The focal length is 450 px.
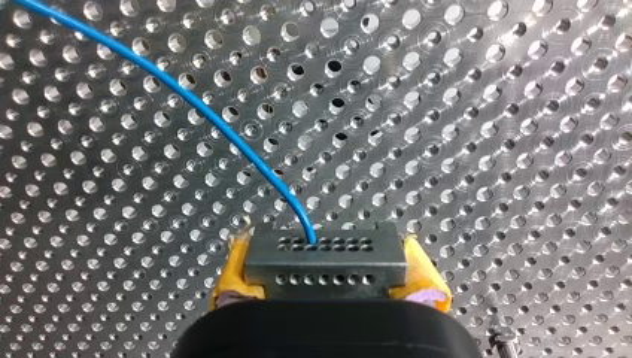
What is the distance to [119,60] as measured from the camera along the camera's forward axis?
243 millimetres

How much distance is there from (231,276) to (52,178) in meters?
0.221

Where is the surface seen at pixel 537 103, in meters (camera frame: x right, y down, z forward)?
(0.113, -0.045, 0.233)

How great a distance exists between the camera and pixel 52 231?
0.305 metres

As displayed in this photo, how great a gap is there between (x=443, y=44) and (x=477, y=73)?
0.024 m

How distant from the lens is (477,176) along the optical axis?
25.6cm

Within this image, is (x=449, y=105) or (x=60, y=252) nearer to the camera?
(x=449, y=105)

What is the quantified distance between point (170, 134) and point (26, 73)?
0.280 ft

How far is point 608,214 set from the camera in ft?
0.850

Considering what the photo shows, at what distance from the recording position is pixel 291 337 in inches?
3.03

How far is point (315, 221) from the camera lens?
0.922 feet

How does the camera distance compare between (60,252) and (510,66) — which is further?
(60,252)

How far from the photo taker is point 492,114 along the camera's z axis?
0.237 m

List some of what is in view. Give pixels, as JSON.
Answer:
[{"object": "thin blue cable", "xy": [187, 96]}]

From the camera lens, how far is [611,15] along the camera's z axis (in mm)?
209

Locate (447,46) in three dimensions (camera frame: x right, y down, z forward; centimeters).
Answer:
(6.4, -7.2, 22.3)

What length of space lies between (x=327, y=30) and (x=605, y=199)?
182mm
